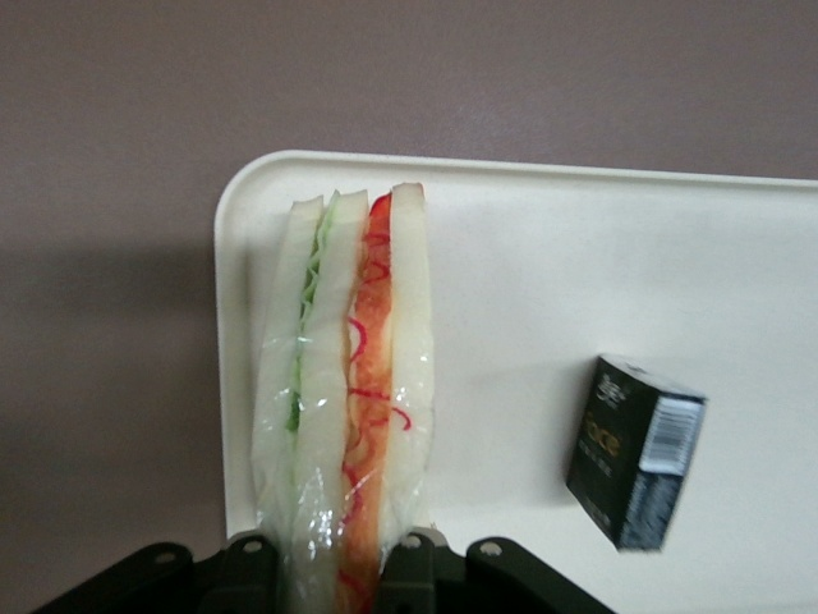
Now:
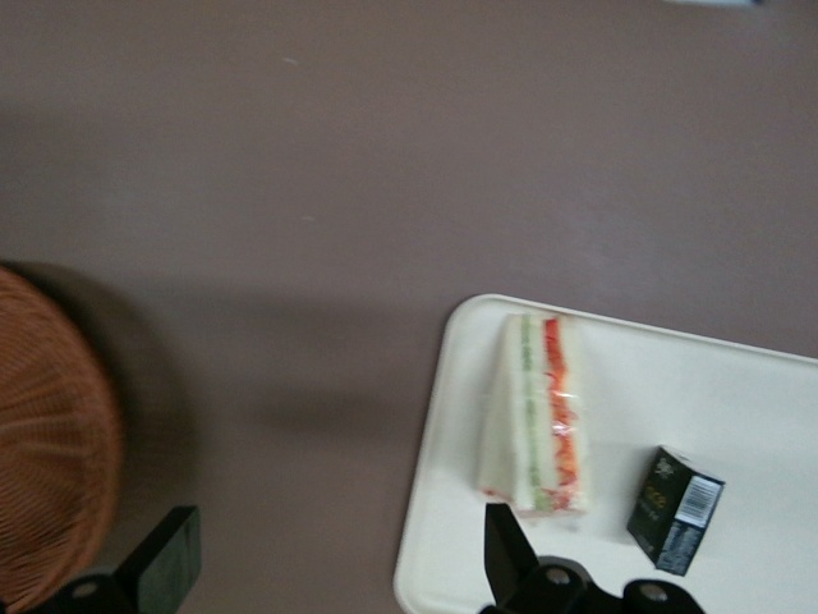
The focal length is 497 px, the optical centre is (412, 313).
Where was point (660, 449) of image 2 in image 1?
[599, 361]
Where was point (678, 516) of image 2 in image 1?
[642, 465]
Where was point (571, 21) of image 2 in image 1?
out of view
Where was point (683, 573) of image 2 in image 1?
[658, 546]
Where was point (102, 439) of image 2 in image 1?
out of view
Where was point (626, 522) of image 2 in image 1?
[566, 477]
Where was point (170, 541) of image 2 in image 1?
on the gripper
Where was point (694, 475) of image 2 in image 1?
[660, 396]
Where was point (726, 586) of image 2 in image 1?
[705, 526]
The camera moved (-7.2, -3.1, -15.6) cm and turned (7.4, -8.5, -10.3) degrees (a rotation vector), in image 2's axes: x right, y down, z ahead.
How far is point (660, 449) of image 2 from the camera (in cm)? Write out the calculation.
Same point in image 1: (599, 361)
Lens distortion: small
With the camera's turn undone = (599, 361) rotated by (-7.4, 8.5, 10.3) degrees = (676, 476)
Parallax in y = 476 - 449 = 27 px
Pixels from centre = 476 - 313 = 163 px
Depth = (focal length * move down - pixels from centre * move ahead) / parallax = (497 * (-3.1) - 163 * (-15.6)) / 27 = (-1540.7 - (-2542.8)) / 27 = 1002.1 / 27 = 37.1 cm
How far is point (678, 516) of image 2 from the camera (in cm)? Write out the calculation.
Same point in image 1: (642, 465)
Lens distortion: small
With the camera's turn undone = (642, 465) rotated by (-7.4, 8.5, 10.3) degrees = (713, 608)
Parallax in y = 608 - 516 = 92 px
Pixels from centre = 608 - 313 = 295 px
Depth = (focal length * move down - pixels from centre * move ahead) / parallax = (497 * (-3.1) - 295 * (-15.6)) / 92 = (-1540.7 - (-4602)) / 92 = 3061.3 / 92 = 33.3 cm
